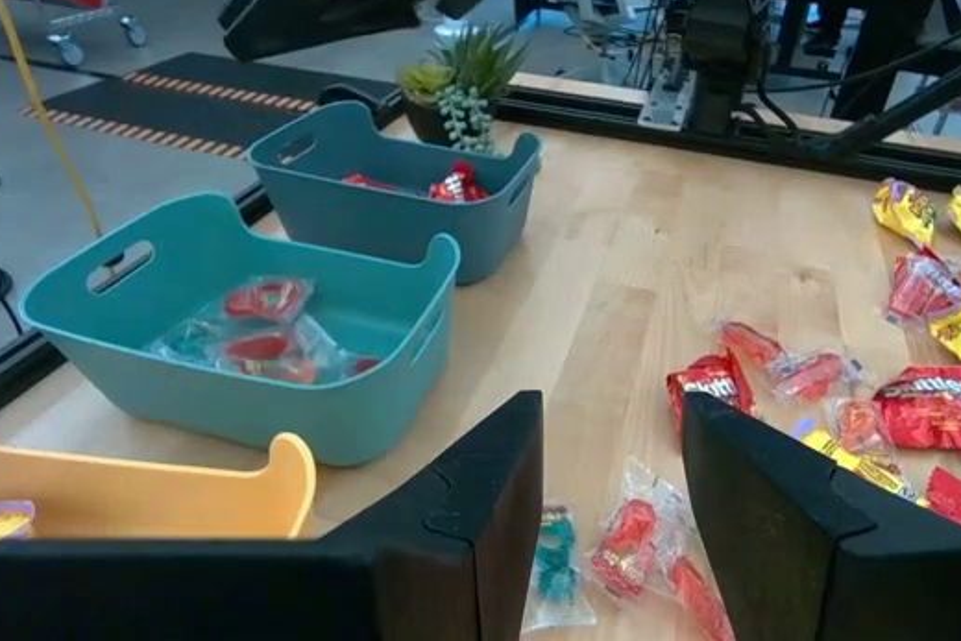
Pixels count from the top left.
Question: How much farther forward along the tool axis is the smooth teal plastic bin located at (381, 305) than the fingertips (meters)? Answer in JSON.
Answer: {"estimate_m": 0.285}

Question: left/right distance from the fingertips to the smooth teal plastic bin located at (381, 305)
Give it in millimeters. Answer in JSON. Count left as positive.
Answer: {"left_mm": 137}

